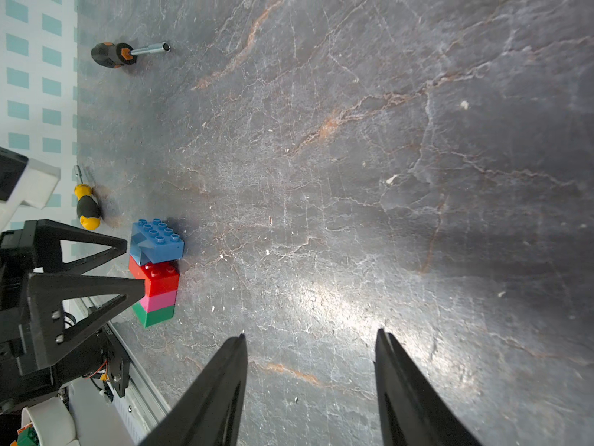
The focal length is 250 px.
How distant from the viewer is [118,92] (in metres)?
0.415

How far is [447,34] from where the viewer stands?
12.0 cm

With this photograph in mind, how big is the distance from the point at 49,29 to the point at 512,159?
86.6cm

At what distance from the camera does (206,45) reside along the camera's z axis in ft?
0.828

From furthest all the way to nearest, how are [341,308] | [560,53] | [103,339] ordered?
[103,339], [341,308], [560,53]

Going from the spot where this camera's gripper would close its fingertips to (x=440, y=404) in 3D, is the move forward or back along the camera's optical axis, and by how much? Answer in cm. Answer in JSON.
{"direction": "back", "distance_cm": 3.3}

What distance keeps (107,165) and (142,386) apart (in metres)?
0.357

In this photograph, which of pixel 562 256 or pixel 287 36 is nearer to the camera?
pixel 562 256

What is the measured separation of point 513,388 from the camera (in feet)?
0.370

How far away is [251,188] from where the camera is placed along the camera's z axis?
0.220 m

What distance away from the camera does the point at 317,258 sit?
0.179 metres

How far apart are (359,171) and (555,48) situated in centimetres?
9.7

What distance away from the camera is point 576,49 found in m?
0.093

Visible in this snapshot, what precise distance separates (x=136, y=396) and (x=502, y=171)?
1.774 ft

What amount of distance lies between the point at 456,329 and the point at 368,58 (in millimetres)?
150

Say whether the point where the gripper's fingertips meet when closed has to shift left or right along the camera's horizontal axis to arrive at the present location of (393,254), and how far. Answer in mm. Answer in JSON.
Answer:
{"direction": "right", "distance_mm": 52}

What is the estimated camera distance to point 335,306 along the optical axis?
171 mm

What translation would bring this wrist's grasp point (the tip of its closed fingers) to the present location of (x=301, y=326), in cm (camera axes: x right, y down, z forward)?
(-0.1, 2.5, 9.6)

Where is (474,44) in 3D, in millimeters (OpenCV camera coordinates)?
(85, -80, 114)

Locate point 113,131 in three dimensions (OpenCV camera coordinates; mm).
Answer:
(-316, -148, 439)

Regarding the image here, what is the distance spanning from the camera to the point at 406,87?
0.134 meters

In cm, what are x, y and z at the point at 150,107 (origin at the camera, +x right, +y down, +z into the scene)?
(-19.8, -14.6, 34.2)

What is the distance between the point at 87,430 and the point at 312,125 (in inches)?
32.90

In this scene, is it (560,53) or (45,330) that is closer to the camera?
(560,53)

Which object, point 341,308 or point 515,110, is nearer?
point 515,110

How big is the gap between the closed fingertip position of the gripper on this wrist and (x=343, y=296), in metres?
0.076

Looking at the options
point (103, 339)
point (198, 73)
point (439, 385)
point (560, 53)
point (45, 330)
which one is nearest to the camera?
point (560, 53)
